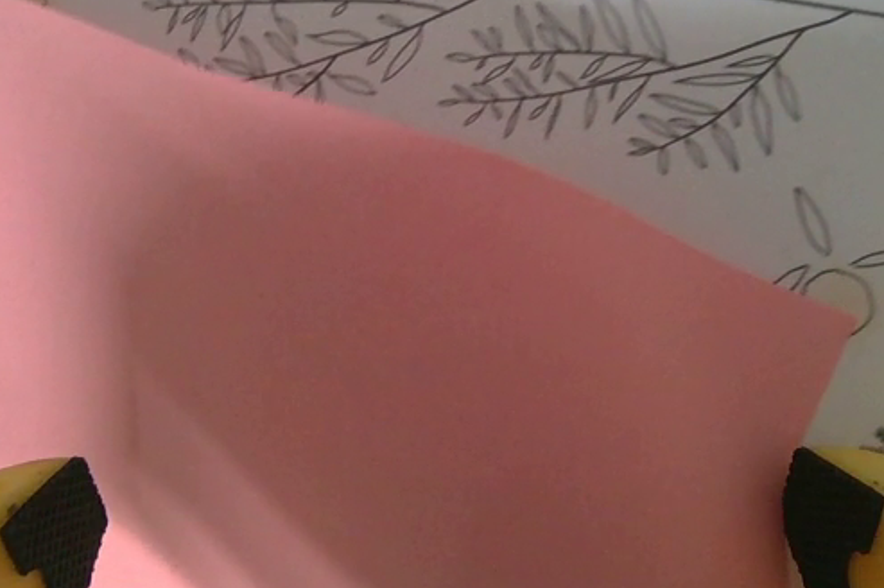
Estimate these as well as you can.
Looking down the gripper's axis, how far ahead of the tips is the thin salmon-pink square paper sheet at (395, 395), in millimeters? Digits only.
14
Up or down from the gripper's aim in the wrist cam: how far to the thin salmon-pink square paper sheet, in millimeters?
up: 4
